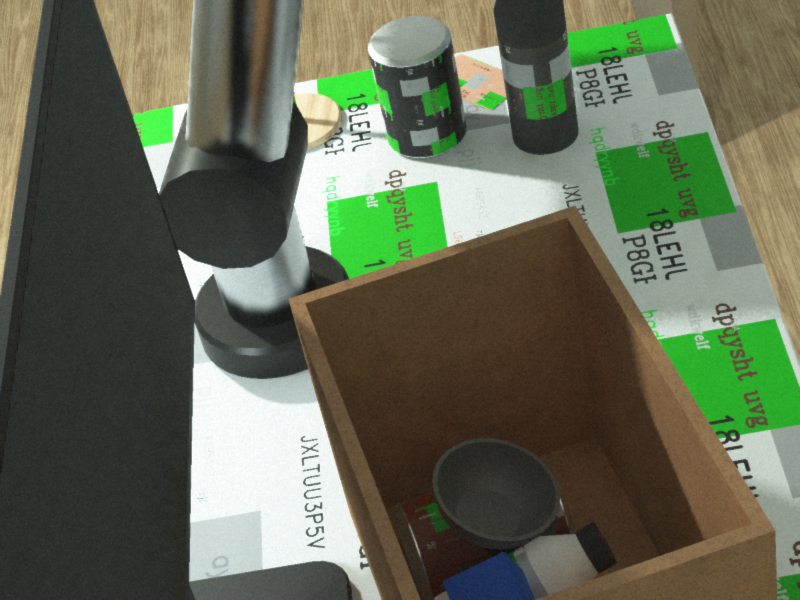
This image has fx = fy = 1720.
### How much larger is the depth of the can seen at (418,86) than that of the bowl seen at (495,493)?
0.37 m

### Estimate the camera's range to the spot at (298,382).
1.38 m

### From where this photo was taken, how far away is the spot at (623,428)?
1.17 m

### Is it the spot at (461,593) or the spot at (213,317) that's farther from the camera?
the spot at (213,317)

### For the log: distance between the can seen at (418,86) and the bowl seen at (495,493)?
0.49 m

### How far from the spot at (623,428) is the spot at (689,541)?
0.11 m

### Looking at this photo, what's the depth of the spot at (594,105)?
1.58 m

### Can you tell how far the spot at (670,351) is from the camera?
1.34 m

